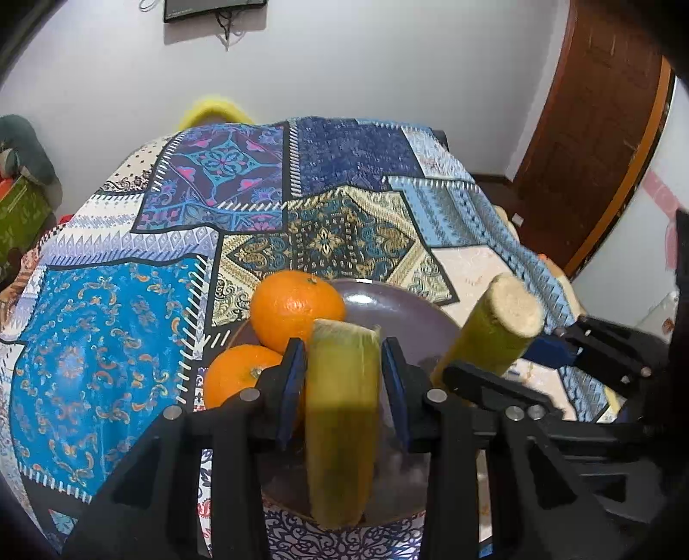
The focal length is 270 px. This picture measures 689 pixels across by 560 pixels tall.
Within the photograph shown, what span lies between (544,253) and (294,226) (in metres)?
1.737

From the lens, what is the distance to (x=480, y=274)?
0.273 meters

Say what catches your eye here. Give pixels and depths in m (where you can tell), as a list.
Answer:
- dark purple plate (405,310): 0.222 m
- patchwork cloth (241,189): 0.324 m
- wooden door (603,107)

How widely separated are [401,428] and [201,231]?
274 mm

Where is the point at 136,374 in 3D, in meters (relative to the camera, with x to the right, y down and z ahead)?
(-0.169, 0.078, 0.154)

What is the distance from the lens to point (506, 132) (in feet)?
4.744

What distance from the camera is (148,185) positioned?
26.9cm

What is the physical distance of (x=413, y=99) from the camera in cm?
111.2

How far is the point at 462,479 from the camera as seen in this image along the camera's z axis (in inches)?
1.71

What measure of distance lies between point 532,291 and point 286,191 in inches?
13.39

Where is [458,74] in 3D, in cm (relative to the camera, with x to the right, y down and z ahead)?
(61.3, -110.2, 103.2)

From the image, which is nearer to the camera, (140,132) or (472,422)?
(472,422)

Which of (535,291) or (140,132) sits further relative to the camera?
(140,132)

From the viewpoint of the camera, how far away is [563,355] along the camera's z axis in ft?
0.320

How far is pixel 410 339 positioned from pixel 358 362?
124mm

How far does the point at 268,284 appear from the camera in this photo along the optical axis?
0.556 feet

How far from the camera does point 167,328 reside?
188 mm

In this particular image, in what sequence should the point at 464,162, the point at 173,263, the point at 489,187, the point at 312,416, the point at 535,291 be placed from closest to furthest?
the point at 312,416 < the point at 173,263 < the point at 535,291 < the point at 464,162 < the point at 489,187
